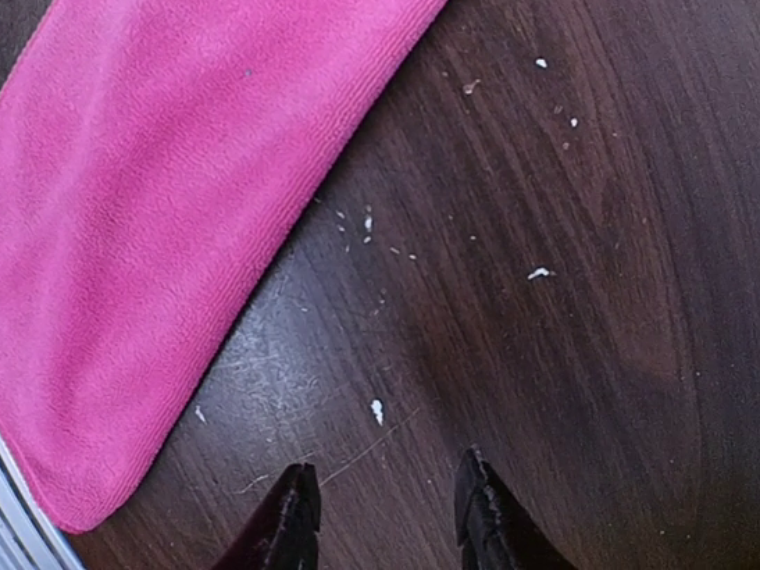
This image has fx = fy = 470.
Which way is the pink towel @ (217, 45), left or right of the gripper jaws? left
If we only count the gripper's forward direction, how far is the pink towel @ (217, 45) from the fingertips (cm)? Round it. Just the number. 9
